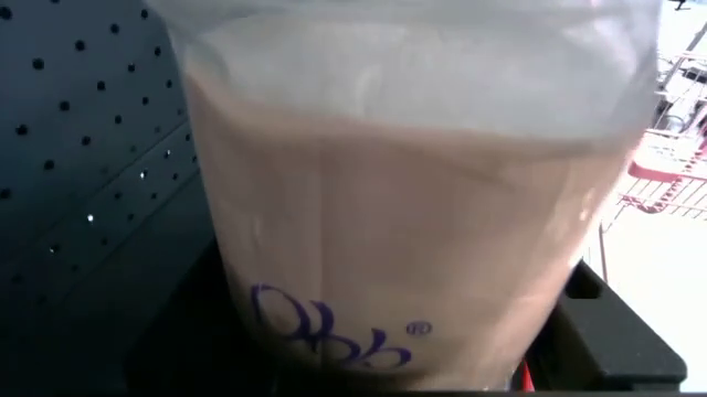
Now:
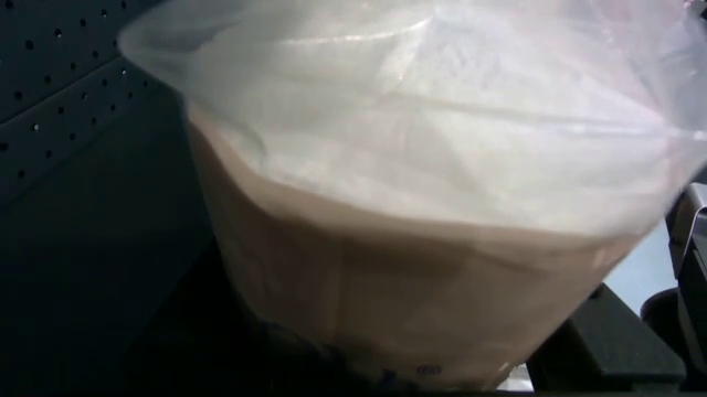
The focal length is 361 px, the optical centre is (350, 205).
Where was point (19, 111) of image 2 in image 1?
[183, 124]
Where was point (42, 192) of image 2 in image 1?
[192, 191]
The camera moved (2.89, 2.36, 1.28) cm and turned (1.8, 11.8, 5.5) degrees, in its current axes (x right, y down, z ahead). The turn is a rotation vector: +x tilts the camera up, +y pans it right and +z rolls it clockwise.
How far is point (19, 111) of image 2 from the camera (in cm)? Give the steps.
In image 1: (183, 124)
Lens distortion: small
Corrected for the turn = (183, 124) rotated by (-1.8, -11.8, -5.5) degrees = (75, 148)
Disparity in x = 75 - 19 = 56 px
Pixels from centre = 75 - 350 = -275 px
Depth = (focal length × move right - pixels from centre × move ahead) / disparity = (361 × 2.89 - (-275) × 1.28) / 56 = (1043.29 - (-352)) / 56 = 1395.29 / 56 = 24.9 cm
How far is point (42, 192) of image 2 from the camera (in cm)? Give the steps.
In image 1: (192, 191)
Lens distortion: small
Corrected for the turn = (192, 191) rotated by (-1.8, -11.8, -5.5) degrees = (93, 222)
Disparity in x = 93 - 42 = 51 px
Pixels from centre = 93 - 350 = -257 px
Depth = (focal length × move right - pixels from centre × move ahead) / disparity = (361 × 2.89 - (-257) × 1.28) / 51 = (1043.29 - (-328.96)) / 51 = 1372.25 / 51 = 26.9 cm
